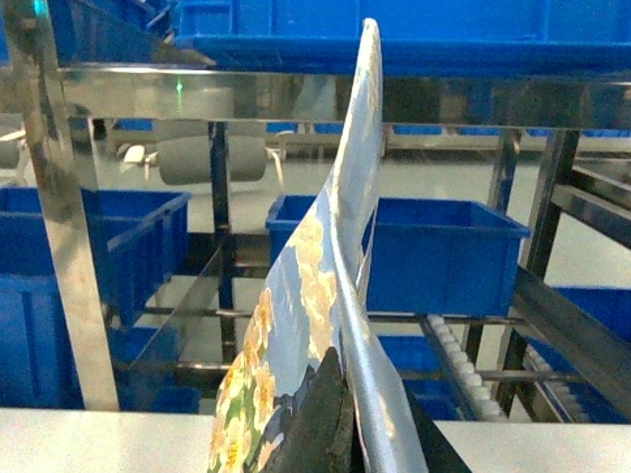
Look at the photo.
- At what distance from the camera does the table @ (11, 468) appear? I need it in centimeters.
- It's about 48.3 cm away.
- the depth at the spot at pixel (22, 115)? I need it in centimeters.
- The depth is 40.7 cm.
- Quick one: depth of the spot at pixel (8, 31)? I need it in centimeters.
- I'd say 38.4 cm.
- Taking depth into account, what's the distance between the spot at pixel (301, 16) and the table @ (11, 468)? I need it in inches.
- 19.0 in
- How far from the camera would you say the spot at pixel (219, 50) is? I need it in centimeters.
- Maybe 40.5 cm.
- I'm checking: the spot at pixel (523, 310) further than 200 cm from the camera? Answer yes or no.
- no
